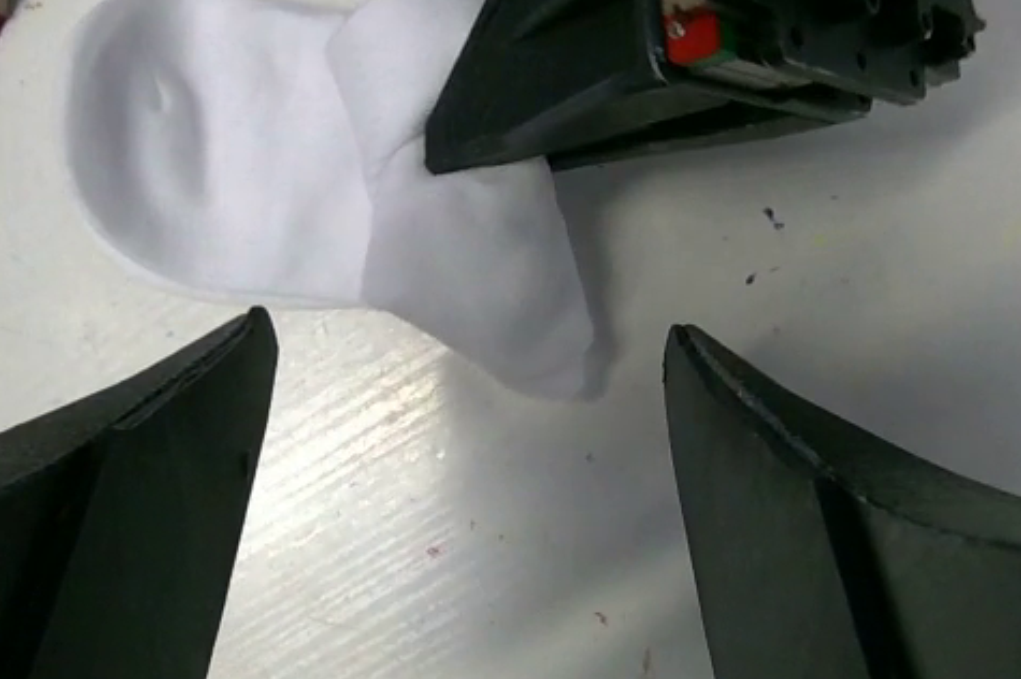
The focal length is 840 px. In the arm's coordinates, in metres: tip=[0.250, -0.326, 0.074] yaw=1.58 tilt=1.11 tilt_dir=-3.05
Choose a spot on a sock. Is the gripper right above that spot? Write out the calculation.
Sock: pixel (243, 132)
Spot straight below the gripper: (491, 352)
Offset right in the image ≈ -0.077 m
Offset up in the image ≈ 0.064 m
Image right, in the arm's axes = (cos(yaw), sin(yaw)) = (cos(1.58), sin(1.58)) = (-0.009, 1.000)
Image up, in the arm's axes = (-sin(yaw), cos(yaw)) = (-1.000, -0.009)
Move = offset right · image right + offset up · image up = -0.077 · (-0.009, 1.000) + 0.064 · (-1.000, -0.009) = (-0.063, -0.078) m
Target = tip + move = (0.250, -0.326) + (-0.063, -0.078) = (0.187, -0.404) m
Length of the move = √((-0.063)² + (-0.078)²) = 0.100 m
Lined up (within 0.02 m)? 0.100 ≥ 0.02, so no
